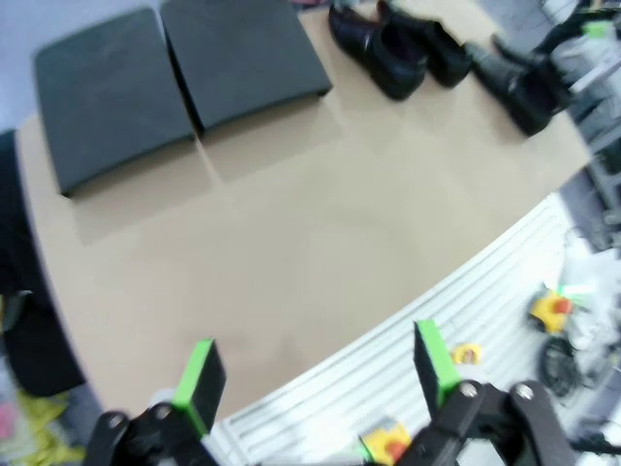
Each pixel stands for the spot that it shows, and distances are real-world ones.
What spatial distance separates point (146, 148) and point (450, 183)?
50.2cm

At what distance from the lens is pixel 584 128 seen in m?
1.94

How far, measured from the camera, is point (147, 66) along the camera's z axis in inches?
16.97

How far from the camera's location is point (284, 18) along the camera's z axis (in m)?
0.50

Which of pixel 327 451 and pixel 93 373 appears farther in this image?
pixel 327 451

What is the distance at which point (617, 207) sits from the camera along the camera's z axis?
1858mm

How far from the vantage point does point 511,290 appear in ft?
2.39

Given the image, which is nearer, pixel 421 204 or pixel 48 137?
pixel 48 137

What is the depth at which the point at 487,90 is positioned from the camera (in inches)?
27.20

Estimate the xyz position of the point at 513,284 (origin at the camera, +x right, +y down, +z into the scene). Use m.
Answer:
(0.474, 0.110, 0.736)

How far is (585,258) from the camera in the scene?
0.72m

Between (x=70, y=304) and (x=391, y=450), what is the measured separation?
55.5 centimetres

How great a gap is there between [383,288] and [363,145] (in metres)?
0.24

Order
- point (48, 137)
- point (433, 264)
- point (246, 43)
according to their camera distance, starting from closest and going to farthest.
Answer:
1. point (48, 137)
2. point (246, 43)
3. point (433, 264)

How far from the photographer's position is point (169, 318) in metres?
0.44

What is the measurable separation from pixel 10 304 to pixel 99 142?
31.06 inches

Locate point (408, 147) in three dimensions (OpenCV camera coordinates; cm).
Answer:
(16.8, -16.2, 59.5)

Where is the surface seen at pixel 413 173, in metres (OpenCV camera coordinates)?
(0.174, -0.112, 0.583)

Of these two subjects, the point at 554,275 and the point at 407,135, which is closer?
the point at 407,135

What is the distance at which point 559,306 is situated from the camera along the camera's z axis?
646 mm

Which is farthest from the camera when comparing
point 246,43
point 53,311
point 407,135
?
point 53,311

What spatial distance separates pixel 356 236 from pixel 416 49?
356 millimetres

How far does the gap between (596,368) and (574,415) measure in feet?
0.46
